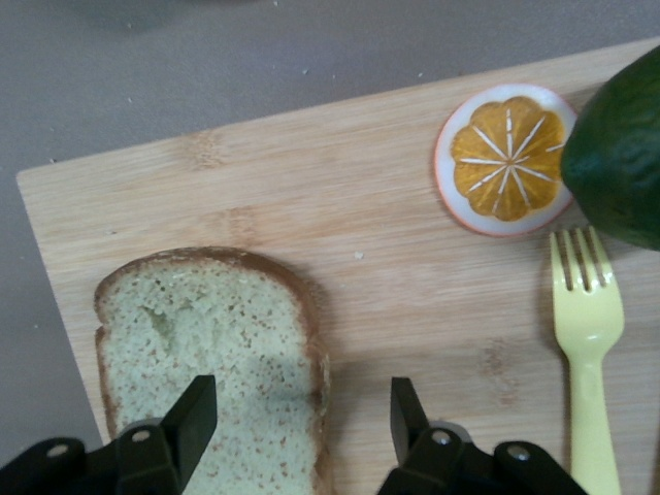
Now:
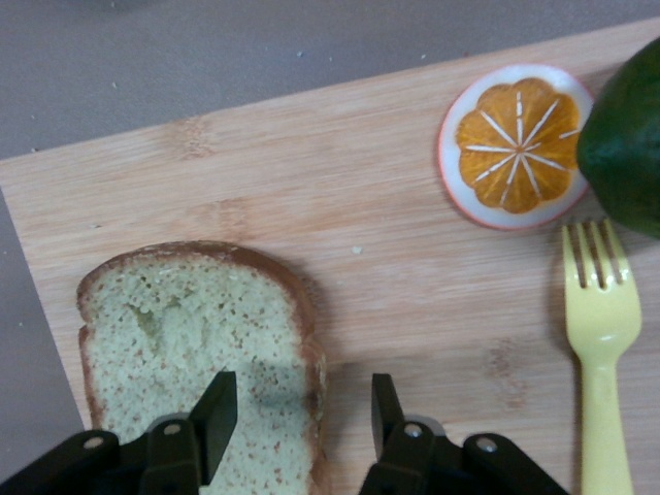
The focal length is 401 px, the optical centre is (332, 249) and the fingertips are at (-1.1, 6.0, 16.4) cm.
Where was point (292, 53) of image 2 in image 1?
[298, 70]
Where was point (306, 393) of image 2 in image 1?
[311, 390]
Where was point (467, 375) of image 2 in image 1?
[463, 374]
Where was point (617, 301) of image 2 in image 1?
[601, 303]
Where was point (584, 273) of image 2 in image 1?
[570, 277]
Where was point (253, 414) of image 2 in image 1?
[260, 410]
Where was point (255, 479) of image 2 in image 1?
[262, 472]
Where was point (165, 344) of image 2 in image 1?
[177, 345]
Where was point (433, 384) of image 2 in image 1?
[431, 381]
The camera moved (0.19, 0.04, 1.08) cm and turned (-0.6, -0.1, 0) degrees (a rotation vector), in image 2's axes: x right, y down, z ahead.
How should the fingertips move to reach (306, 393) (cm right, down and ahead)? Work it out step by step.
Same point in image 1: (311, 390)
Lens distortion: small
Corrected for the turn = (311, 390) rotated by (0.6, 0.1, 0) degrees = (312, 385)
Parallax in y = 385 - 393 = -8 px, too small to triangulate
Estimated depth: about 16.6 cm
Right of the camera = (x - centre x) * depth / focal length = (306 - 332) * 16.6 / 401 = -1.1 cm
Down from the camera = (y - centre y) * depth / focal length = (393 - 249) * 16.6 / 401 = 6.0 cm
From the fingertips = (right, down, depth) - fingertips = (-1.1, 6.0, 16.6) - (-1.1, 6.0, 16.4) = (0.0, 0.0, 0.2) cm
If I closed now, would that point be between the fingertips? yes
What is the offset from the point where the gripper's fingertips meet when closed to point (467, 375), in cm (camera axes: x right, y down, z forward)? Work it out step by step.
Same point in image 1: (463, 374)
Lens distortion: small
Corrected for the turn = (463, 374) rotated by (0.6, 0.1, 0) degrees = (463, 369)
Parallax in y = 369 - 375 = -6 px, too small to triangulate
Estimated depth: about 17.1 cm
Right of the camera = (x - centre x) * depth / focal length = (467 - 332) * 17.1 / 401 = 5.8 cm
Down from the camera = (y - centre y) * depth / focal length = (375 - 249) * 17.1 / 401 = 5.4 cm
From the fingertips = (right, down, depth) - fingertips = (5.8, 5.4, 17.1) - (-1.1, 6.0, 16.4) = (6.9, -0.6, 0.7) cm
If I closed now, would that point be between the fingertips? no
